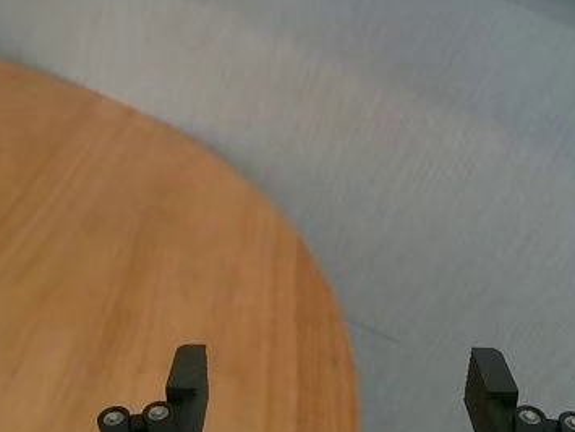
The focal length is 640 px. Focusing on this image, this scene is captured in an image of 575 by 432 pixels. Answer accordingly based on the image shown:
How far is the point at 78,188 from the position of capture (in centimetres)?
45.5

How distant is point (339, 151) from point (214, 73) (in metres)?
0.13

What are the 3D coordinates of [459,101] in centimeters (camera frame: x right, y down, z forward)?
(13.8, -9.2, 50.8)

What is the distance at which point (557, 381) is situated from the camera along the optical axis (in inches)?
23.31

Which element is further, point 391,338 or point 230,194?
point 391,338

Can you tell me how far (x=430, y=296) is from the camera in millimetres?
591

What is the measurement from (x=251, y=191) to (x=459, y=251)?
191mm

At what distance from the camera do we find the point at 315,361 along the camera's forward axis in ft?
1.25

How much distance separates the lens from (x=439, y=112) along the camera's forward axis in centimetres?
51.6

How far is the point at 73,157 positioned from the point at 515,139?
0.35m

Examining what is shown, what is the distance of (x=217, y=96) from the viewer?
565 mm

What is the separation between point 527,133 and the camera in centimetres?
50.4

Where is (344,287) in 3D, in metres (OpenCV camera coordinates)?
(0.054, 0.068, 0.613)

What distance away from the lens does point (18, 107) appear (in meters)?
0.52

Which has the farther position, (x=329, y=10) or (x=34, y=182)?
(x=329, y=10)

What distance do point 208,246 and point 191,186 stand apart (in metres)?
0.08

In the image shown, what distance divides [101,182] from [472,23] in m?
0.30

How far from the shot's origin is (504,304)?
0.57 meters

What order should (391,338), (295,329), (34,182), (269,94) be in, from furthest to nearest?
(391,338), (269,94), (34,182), (295,329)

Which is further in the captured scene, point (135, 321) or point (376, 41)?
point (376, 41)

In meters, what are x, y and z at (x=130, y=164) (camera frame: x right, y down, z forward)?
(-0.124, -0.041, 0.507)

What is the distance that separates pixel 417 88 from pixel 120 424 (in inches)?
16.82

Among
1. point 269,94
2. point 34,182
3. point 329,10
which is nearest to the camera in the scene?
point 34,182
